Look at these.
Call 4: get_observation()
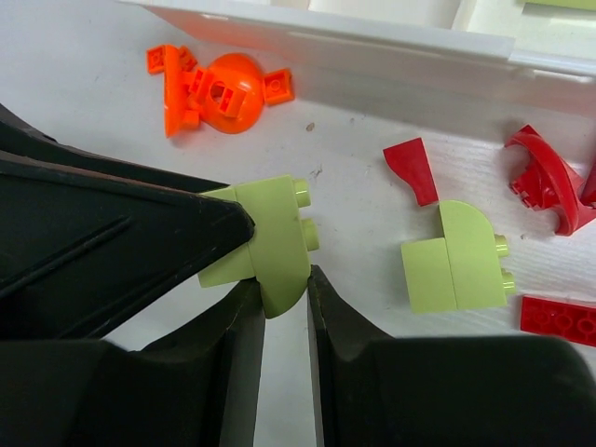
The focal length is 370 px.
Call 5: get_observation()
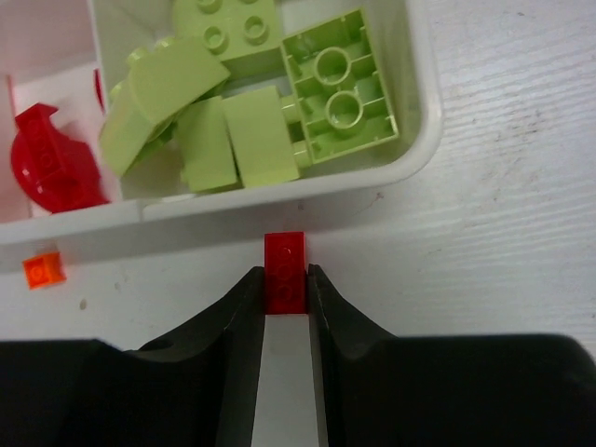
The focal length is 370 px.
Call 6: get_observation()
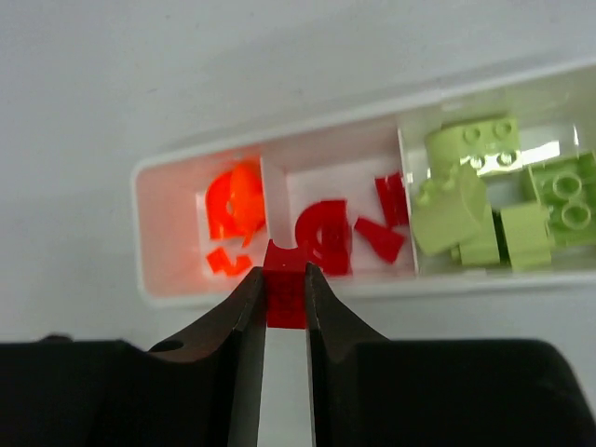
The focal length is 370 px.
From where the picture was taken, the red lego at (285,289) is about 13 cm away.
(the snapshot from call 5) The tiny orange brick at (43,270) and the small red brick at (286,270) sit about 14 cm from each other.
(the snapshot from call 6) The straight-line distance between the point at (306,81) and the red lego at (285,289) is 19 cm.
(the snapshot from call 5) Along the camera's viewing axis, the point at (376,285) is 15 cm out.
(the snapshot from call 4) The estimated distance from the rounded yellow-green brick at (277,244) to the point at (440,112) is 12 cm.
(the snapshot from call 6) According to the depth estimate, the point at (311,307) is 10 cm from the camera.
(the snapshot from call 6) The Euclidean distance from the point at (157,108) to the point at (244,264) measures 16 cm.
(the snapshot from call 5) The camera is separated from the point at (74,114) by 18 cm.
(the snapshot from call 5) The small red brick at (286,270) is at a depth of 14 cm.
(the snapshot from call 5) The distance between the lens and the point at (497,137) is 14 cm.
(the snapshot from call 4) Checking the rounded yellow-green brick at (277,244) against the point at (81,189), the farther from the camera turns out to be the rounded yellow-green brick at (277,244).
